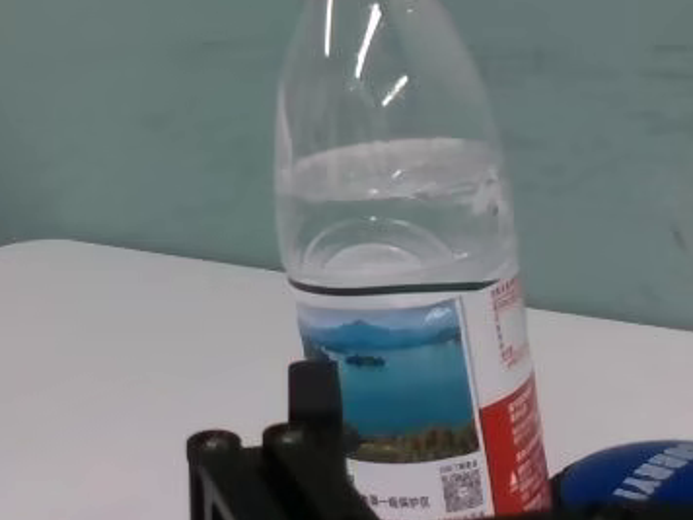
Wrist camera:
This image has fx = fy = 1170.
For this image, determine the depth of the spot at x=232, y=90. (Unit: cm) Around 80.3 centimeters
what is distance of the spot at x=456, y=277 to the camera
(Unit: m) Around 0.297 meters
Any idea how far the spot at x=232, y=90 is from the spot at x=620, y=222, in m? Around 0.305 meters
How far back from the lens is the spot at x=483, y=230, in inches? Around 11.9 inches
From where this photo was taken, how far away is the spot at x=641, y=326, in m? Around 0.620 meters
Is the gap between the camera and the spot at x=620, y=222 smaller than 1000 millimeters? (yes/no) Yes
